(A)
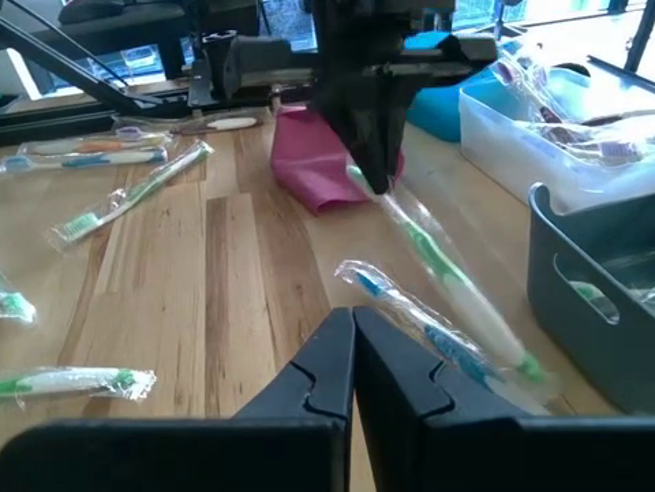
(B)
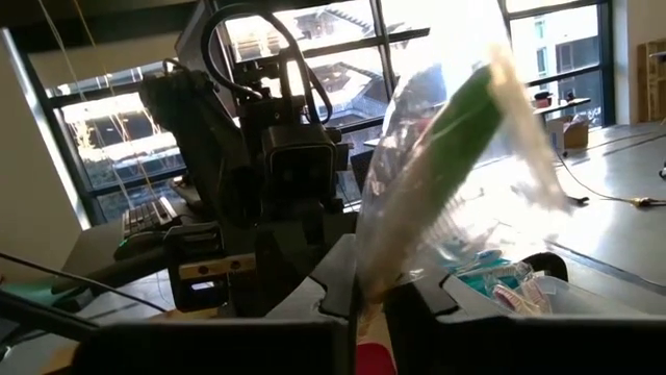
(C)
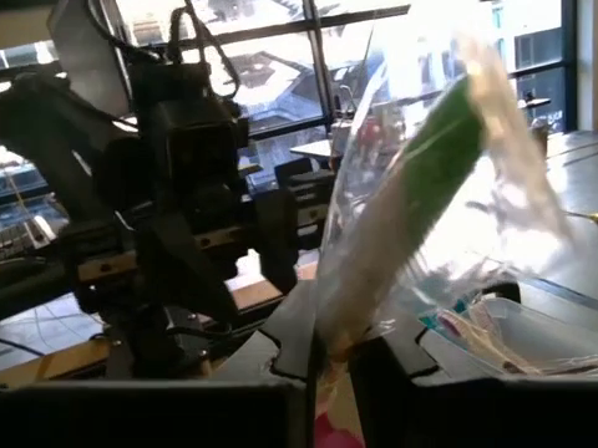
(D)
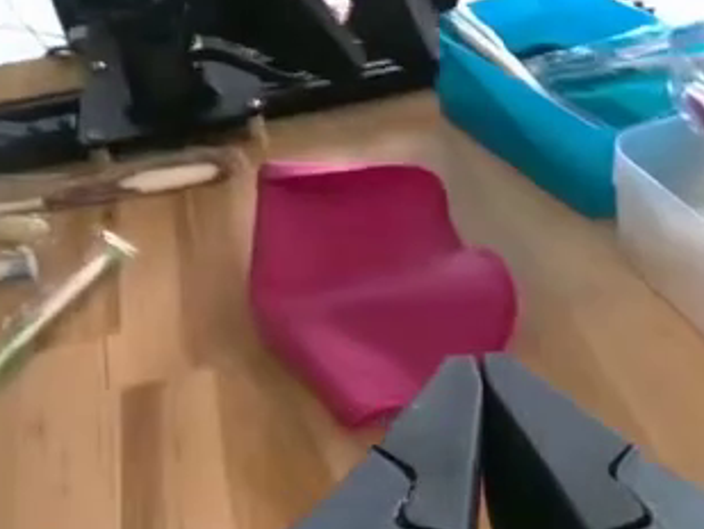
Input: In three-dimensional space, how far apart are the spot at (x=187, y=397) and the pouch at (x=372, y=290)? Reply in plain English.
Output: It's about 0.100 metres.
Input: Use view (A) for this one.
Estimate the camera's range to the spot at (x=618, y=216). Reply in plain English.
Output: 0.303 metres, roughly.
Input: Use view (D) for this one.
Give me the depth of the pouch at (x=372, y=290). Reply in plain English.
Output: The depth is 0.363 metres.
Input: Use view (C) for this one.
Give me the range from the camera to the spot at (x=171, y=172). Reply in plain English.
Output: Somewhere near 0.259 metres.
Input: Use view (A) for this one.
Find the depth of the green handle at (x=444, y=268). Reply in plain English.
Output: Depth: 0.324 metres.
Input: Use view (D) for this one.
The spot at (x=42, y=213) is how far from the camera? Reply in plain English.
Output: Roughly 0.474 metres from the viewpoint.
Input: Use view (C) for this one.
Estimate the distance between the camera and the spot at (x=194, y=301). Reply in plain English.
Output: 0.225 metres, roughly.
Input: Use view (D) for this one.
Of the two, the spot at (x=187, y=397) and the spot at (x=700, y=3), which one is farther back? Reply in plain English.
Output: Probably the spot at (x=700, y=3).
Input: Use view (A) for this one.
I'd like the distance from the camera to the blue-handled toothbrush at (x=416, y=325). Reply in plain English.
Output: Around 0.289 metres.
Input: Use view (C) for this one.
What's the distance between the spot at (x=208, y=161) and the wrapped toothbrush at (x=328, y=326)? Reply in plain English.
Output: 0.207 metres
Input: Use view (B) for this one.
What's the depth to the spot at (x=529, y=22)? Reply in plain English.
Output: 3.947 metres from the camera.
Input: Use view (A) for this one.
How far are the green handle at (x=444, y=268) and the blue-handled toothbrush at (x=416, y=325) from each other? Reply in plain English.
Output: Close to 0.056 metres.
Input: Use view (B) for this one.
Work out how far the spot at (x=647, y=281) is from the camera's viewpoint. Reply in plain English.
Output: Maybe 1.633 metres.
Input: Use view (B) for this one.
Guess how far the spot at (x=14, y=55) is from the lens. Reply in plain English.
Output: I'd say 2.655 metres.
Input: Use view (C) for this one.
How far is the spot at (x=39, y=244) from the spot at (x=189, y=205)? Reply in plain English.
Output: About 0.802 metres.
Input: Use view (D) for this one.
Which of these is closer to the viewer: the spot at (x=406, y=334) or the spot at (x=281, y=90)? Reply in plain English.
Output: I'd say the spot at (x=406, y=334).
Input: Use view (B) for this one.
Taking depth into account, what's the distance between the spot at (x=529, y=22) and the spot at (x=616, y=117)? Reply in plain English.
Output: I'd say 1.743 metres.
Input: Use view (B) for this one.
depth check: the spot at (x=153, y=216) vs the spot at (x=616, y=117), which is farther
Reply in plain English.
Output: The spot at (x=616, y=117).
